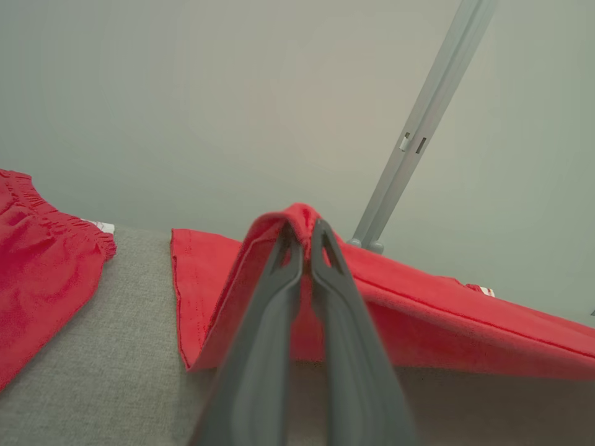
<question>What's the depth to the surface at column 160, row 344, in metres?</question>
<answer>about 0.193 m</answer>
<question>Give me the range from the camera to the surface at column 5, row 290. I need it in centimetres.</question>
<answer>about 16.5 cm</answer>
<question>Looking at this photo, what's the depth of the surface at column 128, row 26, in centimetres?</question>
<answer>about 39.6 cm</answer>
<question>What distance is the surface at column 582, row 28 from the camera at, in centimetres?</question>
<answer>about 50.1 cm</answer>
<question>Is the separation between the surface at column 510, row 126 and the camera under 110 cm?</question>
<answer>yep</answer>
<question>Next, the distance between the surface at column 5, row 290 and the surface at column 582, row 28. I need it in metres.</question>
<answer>about 0.850 m</answer>
